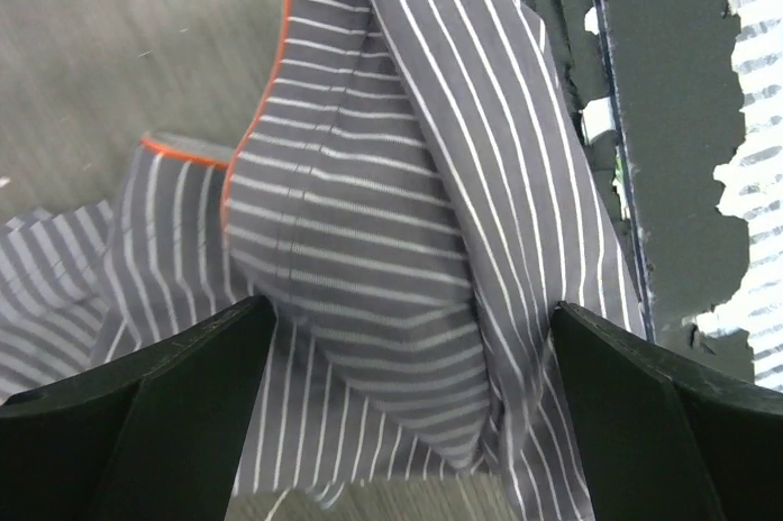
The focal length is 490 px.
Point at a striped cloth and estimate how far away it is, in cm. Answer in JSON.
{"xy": [399, 211], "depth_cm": 12.9}
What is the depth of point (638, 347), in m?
0.102
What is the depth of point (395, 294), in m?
0.133
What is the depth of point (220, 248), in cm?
13.8
